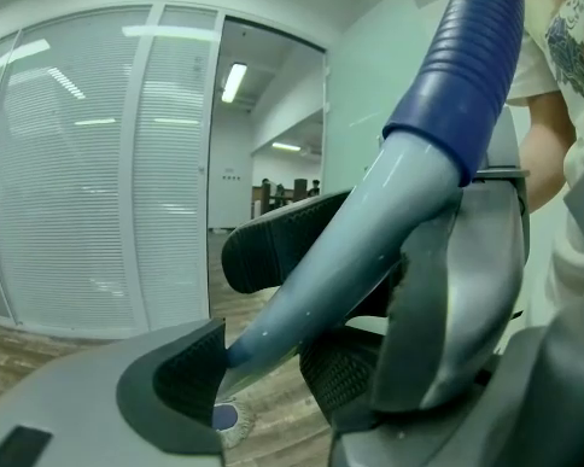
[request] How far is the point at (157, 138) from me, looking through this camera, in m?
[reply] The point at (157, 138) sits about 0.78 m away.
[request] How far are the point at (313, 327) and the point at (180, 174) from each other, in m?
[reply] Straight line: 1.11 m.
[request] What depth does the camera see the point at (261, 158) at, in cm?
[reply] I'd say 469 cm.
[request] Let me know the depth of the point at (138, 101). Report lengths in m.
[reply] 0.66 m.
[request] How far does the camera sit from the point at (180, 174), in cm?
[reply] It's about 89 cm away.
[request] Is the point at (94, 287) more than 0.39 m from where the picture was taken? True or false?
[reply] True.
